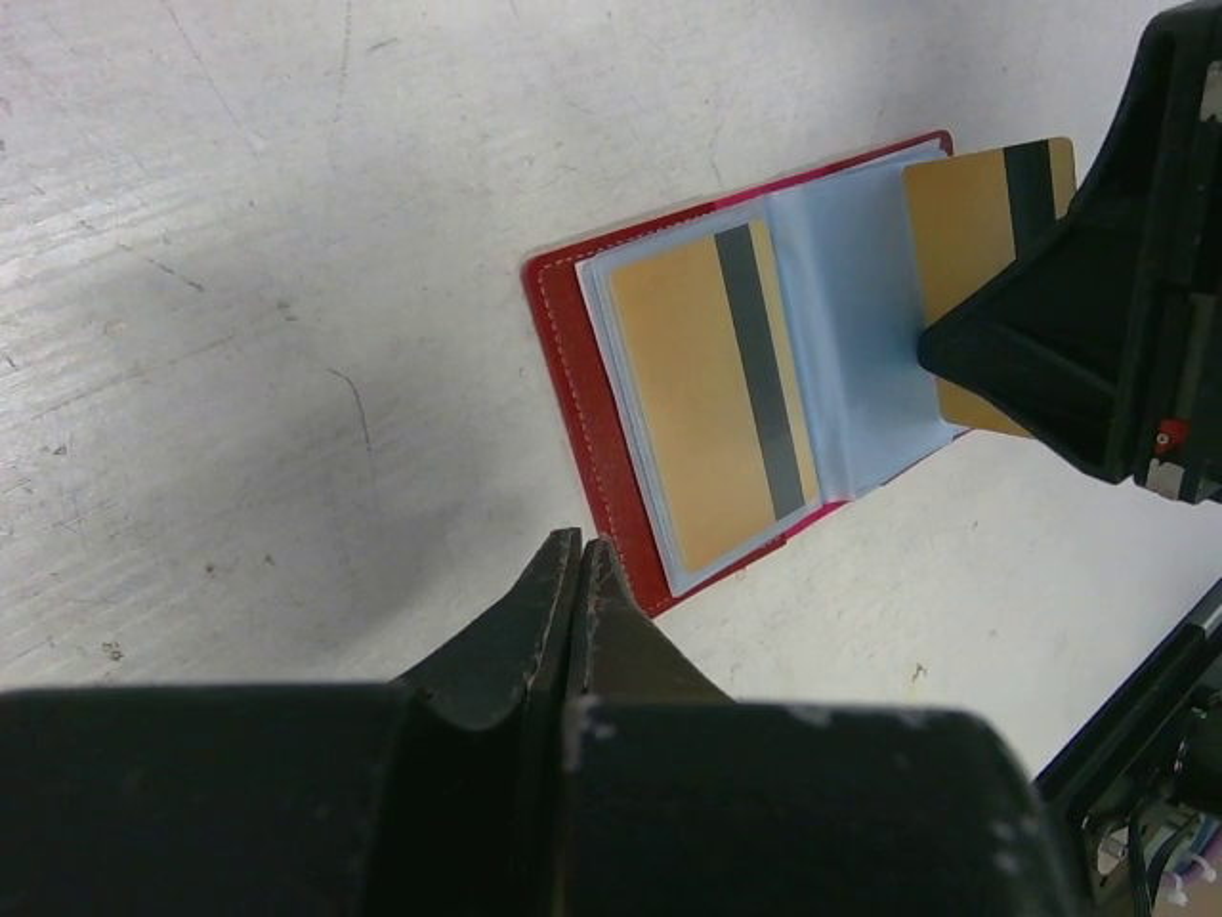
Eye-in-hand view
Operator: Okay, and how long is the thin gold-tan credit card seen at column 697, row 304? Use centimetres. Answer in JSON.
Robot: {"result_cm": 8.6}
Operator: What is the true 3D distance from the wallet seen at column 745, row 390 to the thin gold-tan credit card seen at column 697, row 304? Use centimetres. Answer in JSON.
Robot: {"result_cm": 2.9}
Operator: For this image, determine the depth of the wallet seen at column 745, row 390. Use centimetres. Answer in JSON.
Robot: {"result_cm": 21.0}
